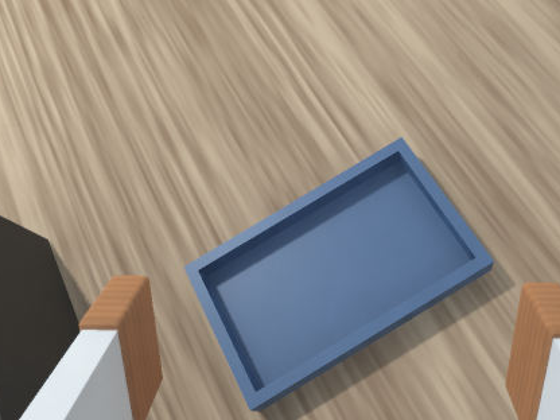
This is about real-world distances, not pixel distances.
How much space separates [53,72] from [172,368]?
17.3 centimetres

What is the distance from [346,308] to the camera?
0.217 m

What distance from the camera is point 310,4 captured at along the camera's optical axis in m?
0.280

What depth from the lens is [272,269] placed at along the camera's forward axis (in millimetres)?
230

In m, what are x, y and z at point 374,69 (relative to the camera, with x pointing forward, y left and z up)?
(0.256, -0.044, 0.065)

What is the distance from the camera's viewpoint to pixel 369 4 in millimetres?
271

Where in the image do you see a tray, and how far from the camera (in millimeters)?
[334, 272], 223 millimeters

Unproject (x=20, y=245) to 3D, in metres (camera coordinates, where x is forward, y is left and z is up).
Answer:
(0.239, 0.105, -0.015)

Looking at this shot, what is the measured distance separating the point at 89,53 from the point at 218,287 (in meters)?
0.154

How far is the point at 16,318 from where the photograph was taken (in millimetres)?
206

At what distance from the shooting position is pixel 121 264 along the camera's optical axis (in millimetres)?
253

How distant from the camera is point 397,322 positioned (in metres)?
0.204

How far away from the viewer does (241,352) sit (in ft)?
0.720
